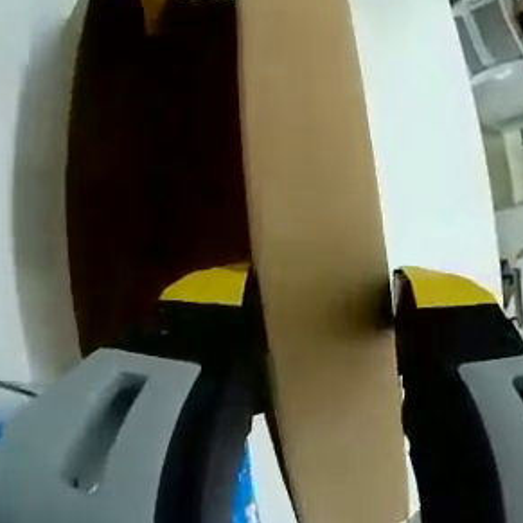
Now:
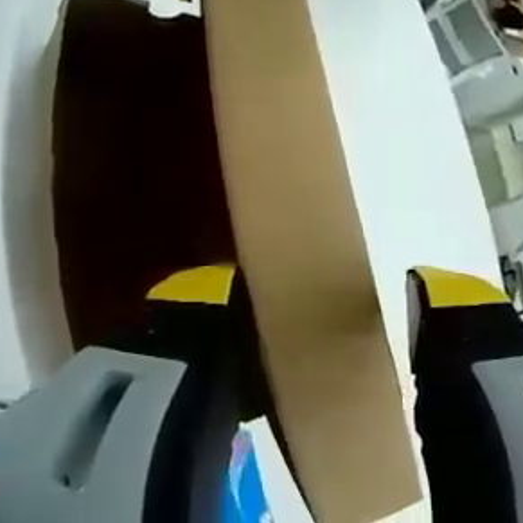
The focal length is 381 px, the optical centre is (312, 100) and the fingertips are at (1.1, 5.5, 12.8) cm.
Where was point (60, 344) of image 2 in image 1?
[63, 328]
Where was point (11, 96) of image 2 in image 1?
[28, 68]
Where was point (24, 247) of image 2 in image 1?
[32, 225]
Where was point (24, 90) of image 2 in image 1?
[42, 63]
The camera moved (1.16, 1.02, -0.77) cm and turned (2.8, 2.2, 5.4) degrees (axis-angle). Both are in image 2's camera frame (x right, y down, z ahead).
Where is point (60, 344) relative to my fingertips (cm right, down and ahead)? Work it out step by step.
In image 1: (63, 328)
Lens distortion: too large to triangulate
Depth ≈ 17.7 cm
Right of the camera ≈ -17.4 cm
Down from the camera ≈ 16.8 cm
Offset = (right, down, depth) - fingertips = (-17.4, 16.8, 17.7) - (1.1, 5.5, 12.8) = (-18.5, 11.3, 4.9) cm
Is that point where the fingertips would close? no
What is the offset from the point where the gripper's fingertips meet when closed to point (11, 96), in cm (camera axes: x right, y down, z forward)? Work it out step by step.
In image 1: (28, 68)
Lens distortion: noticeable, but triangulation still works here
With the camera's turn undone = (28, 68) rotated by (-2.8, -2.2, -5.4) degrees = (4, 114)
Shift in y = 114 - 96 = 18 px
Pixels from centre = 114 - 100 = 14 px
Depth = (focal length × move down - pixels from centre × move ahead) / shift = (381 × 1.02 - 14 × (-0.77)) / 18 = (388.62 - (-10.78)) / 18 = 399.4 / 18 = 22.2 cm
Right of the camera ≈ -22.9 cm
Down from the camera ≈ -0.3 cm
Offset = (right, down, depth) - fingertips = (-22.9, -0.3, 22.2) - (1.1, 5.5, 12.8) = (-24.0, -5.8, 9.4) cm
Is that point where the fingertips would close? no
